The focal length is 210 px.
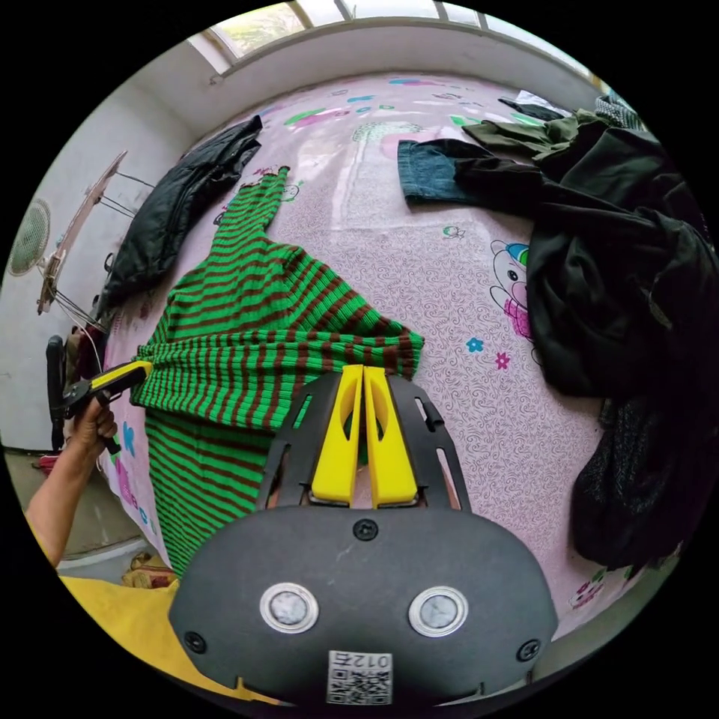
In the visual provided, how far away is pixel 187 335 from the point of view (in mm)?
233

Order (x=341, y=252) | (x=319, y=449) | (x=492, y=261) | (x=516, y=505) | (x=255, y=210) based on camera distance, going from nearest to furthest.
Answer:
(x=319, y=449), (x=516, y=505), (x=492, y=261), (x=341, y=252), (x=255, y=210)

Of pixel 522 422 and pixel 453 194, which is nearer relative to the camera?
pixel 522 422

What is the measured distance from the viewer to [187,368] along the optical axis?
194mm

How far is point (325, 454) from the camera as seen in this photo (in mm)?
70

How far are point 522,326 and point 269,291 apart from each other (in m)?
0.244

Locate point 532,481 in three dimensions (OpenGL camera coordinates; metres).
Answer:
(0.156, -0.105, -0.135)

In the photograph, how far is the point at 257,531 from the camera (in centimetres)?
4.1

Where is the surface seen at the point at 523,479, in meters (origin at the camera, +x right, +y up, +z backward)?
(0.144, -0.100, -0.137)

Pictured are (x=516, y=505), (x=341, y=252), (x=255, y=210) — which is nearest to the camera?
(x=516, y=505)

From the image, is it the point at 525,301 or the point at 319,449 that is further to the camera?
the point at 525,301

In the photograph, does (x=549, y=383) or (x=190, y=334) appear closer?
(x=549, y=383)

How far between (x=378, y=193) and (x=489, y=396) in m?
0.258

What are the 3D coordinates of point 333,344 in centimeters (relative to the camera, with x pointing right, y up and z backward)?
(-2.1, 1.7, -15.6)

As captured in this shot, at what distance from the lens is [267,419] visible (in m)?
0.159

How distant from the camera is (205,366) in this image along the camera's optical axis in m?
0.184

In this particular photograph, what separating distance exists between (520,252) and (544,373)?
12.9cm

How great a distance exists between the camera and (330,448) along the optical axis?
0.072m

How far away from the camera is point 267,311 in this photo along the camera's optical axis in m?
0.190

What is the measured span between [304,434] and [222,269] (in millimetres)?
277

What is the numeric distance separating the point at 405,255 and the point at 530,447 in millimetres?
214

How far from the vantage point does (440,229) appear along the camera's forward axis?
7.27 inches

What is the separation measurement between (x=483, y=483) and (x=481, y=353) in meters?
0.108
